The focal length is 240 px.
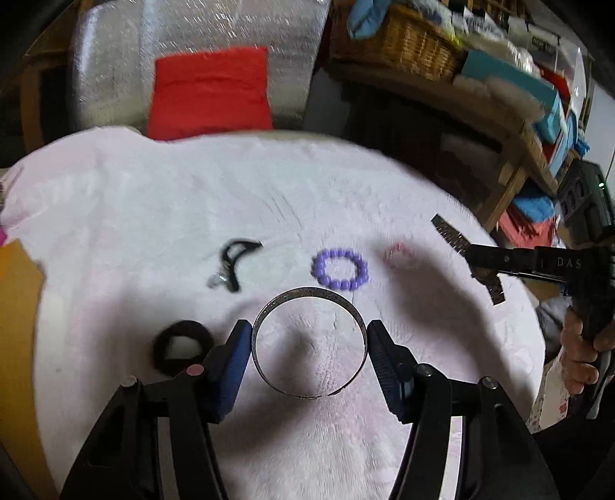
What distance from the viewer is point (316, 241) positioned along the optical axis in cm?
25.1

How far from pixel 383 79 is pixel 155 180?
2.106 feet

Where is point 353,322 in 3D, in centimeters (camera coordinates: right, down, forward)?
(3.9, 4.9, 19.0)

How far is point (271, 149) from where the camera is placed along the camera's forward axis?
42.3 centimetres

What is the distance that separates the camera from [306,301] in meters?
0.195

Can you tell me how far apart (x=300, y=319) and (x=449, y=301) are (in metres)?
0.172

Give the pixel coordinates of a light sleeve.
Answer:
(550, 400)

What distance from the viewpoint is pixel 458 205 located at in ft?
1.411

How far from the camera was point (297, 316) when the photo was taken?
0.185 m

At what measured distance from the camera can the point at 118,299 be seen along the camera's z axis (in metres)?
0.157

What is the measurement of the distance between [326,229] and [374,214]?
0.094 metres

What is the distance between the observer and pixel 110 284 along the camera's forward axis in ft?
0.537

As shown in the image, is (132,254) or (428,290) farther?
(428,290)

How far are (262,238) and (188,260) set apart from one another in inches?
3.07

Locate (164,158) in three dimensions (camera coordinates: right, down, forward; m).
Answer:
(-0.270, -0.200, 0.357)

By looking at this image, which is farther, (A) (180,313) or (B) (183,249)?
(B) (183,249)

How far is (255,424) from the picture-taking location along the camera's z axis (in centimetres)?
12.4

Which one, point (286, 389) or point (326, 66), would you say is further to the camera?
point (326, 66)
